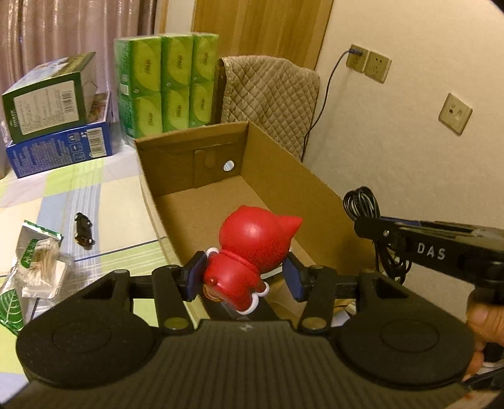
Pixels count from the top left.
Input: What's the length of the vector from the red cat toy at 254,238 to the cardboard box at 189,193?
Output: Approx. 32.9 cm
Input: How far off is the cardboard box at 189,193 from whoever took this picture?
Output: Approx. 44.0 cm
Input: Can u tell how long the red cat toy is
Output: Approx. 5.9 cm
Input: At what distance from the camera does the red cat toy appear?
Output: Approx. 13.3 cm
